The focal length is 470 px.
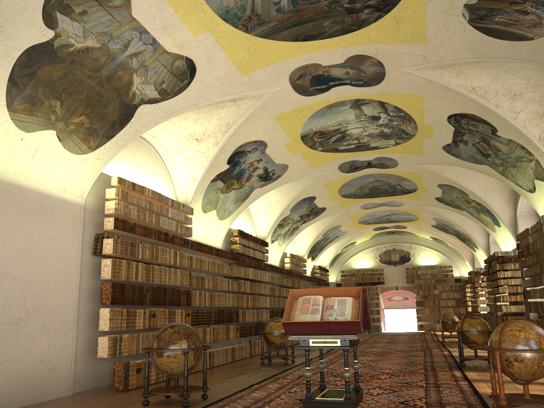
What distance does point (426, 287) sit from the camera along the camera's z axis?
35.6 meters

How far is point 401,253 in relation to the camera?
37.4 m

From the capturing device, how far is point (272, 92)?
12461 millimetres

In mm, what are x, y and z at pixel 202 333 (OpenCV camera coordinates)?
(-2155, 3700, 14530)

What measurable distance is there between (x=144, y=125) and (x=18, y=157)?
3096 millimetres

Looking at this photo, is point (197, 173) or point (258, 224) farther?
point (258, 224)

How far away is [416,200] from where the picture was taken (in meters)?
24.9

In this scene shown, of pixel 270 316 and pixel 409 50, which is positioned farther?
pixel 270 316

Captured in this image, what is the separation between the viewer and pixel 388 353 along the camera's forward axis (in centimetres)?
1740

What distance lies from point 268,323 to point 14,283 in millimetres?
8196

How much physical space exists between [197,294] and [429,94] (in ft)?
28.9

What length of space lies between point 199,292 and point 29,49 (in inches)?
343

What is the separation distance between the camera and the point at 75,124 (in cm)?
960

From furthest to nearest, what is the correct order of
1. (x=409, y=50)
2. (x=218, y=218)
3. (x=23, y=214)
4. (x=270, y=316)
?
(x=270, y=316), (x=218, y=218), (x=409, y=50), (x=23, y=214)

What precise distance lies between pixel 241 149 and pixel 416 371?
26.7ft

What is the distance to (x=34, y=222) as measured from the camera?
30.1 ft

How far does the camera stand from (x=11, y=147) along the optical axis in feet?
28.2

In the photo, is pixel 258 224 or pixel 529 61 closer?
pixel 529 61

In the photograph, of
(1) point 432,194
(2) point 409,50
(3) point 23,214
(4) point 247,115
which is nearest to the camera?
(3) point 23,214

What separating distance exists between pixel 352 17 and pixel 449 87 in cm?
363

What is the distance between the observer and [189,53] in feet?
32.7

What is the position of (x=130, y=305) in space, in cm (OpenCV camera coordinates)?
(-366, 239, 1217)

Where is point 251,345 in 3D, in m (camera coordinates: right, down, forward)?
(-0.76, 4.88, 17.46)
